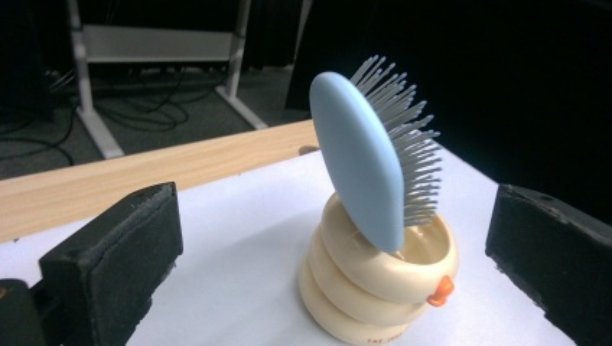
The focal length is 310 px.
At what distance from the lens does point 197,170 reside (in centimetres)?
37.5

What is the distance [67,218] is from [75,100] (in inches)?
58.12

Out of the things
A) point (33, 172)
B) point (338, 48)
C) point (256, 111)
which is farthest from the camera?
point (256, 111)

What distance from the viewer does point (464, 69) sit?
1.172m

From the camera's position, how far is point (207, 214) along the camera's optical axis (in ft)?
0.994

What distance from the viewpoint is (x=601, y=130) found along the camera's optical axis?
0.963m

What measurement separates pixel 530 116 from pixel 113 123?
5.469 ft

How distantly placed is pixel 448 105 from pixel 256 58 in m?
1.470

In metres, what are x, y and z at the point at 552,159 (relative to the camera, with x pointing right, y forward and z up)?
(0.841, 1.053, 0.044)

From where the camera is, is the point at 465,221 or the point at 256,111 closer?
the point at 465,221

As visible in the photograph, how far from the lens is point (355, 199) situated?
0.155 meters

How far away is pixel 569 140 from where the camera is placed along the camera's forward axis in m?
1.014

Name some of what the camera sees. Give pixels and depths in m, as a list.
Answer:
- cream holder (378,277): 0.191 m

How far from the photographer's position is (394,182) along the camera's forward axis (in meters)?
0.123

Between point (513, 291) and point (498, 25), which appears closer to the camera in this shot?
point (513, 291)

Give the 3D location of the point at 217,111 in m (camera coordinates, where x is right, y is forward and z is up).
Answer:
(-0.485, 1.732, 0.336)

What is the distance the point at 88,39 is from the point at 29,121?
414 millimetres

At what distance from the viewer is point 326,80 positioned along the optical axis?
0.420 ft
